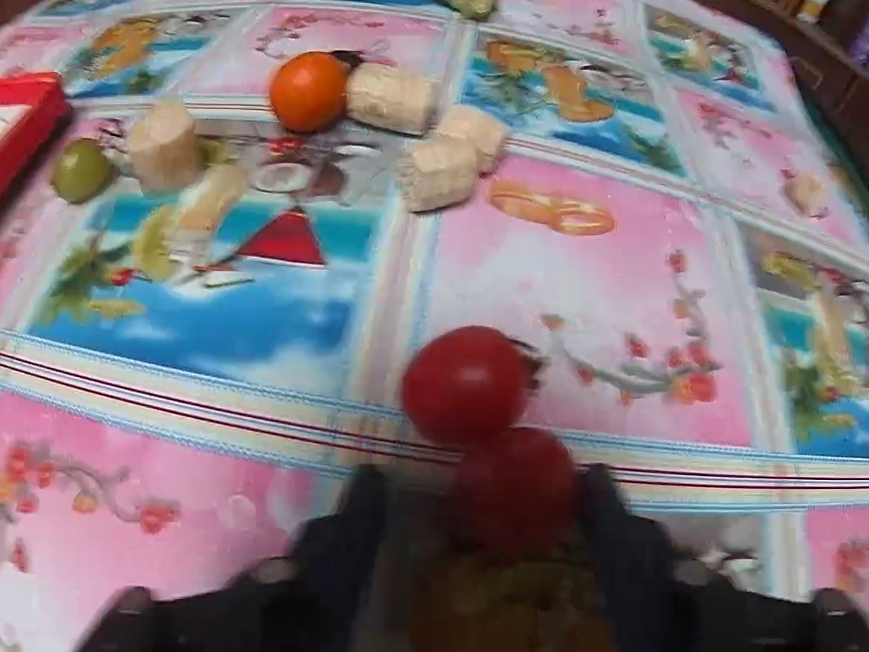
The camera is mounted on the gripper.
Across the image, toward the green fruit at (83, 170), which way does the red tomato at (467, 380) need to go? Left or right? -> left
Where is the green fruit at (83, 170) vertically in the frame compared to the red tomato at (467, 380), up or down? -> up
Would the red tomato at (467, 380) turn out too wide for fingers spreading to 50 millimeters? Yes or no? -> no
